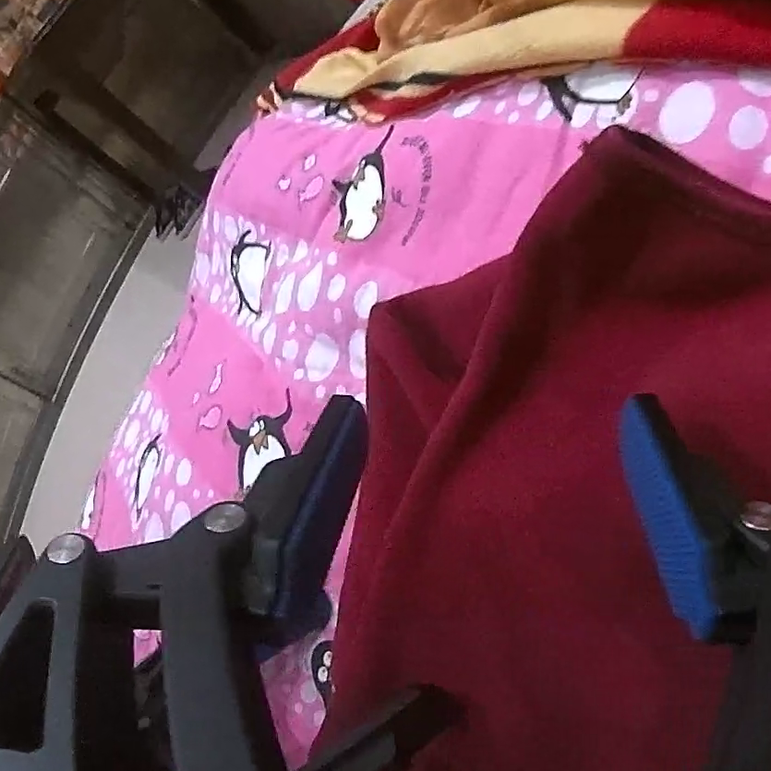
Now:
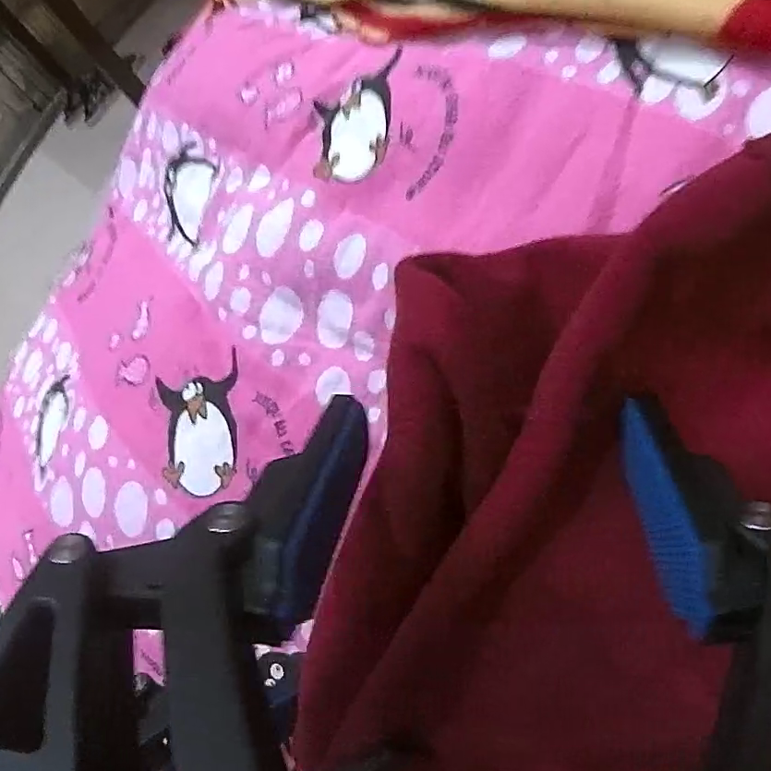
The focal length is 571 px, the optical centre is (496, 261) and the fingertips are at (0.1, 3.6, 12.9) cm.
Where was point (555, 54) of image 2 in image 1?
[503, 104]
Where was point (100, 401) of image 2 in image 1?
[184, 447]
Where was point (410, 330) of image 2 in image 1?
[378, 356]
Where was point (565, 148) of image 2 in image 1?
[512, 180]
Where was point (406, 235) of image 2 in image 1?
[404, 274]
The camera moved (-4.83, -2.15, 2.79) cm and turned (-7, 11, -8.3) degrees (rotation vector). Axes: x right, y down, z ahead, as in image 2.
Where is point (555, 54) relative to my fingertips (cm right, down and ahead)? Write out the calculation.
In image 1: (503, 104)
Lens distortion: small
Corrected for the turn = (503, 104) rotated by (7, -11, 8.3) degrees = (420, 18)
Parallax in x = 420 - 555 = -135 px
Pixels from centre = 420 - 496 = -76 px
Depth = (focal length · move right - pixels from centre · move ahead) / parallax = (571 · (-4.83) - (-76) · 2.79) / (-135) = (-2757.93 - (-212.04)) / (-135) = -2545.89 / (-135) = 18.9 cm
Right of the camera ≈ 2.1 cm
Down from the camera ≈ -7.2 cm
From the fingertips = (right, down, depth) - fingertips = (2.1, -7.2, 18.9) - (0.1, 3.6, 12.9) = (2.0, -10.8, 6.0) cm
Between the fingers? no
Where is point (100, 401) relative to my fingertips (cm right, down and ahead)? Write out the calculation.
In image 1: (184, 447)
Lens distortion: too large to triangulate
Depth by eye ≈ 20.4 cm
Right of the camera ≈ -17.7 cm
Down from the camera ≈ 6.2 cm
From the fingertips = (right, down, depth) - fingertips = (-17.7, 6.2, 20.4) - (0.1, 3.6, 12.9) = (-17.8, 2.6, 7.5) cm
Between the fingers? no
